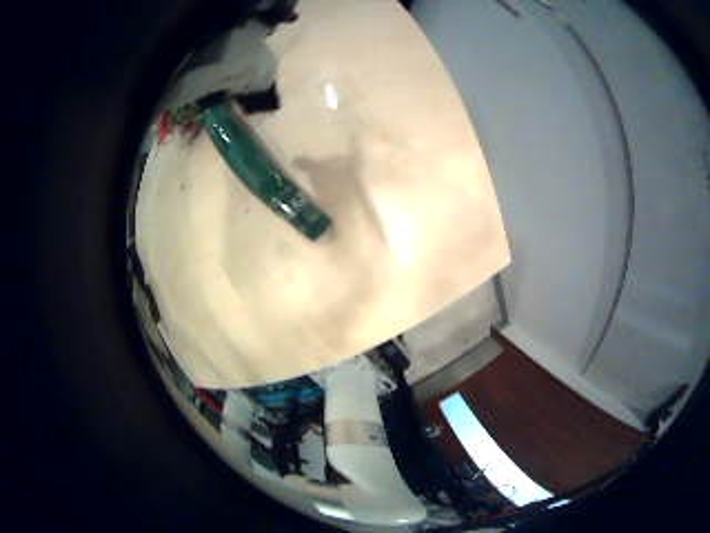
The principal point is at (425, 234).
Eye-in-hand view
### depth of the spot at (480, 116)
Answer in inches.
25.9

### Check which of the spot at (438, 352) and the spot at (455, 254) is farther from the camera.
spot at (438, 352)

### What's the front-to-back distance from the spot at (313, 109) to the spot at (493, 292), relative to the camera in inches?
43.3

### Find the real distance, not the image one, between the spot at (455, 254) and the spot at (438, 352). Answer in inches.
50.9

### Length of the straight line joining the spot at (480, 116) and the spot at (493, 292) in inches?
47.6

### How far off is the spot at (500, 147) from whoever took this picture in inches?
26.0

